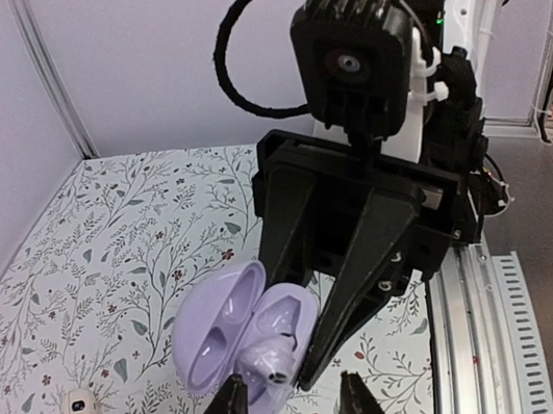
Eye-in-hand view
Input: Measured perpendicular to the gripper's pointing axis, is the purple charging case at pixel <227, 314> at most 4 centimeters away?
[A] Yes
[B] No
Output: [A]
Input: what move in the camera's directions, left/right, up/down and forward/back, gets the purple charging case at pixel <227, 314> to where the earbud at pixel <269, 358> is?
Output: 1.3 centimeters to the right, then 1.1 centimeters down, then 0.7 centimeters back
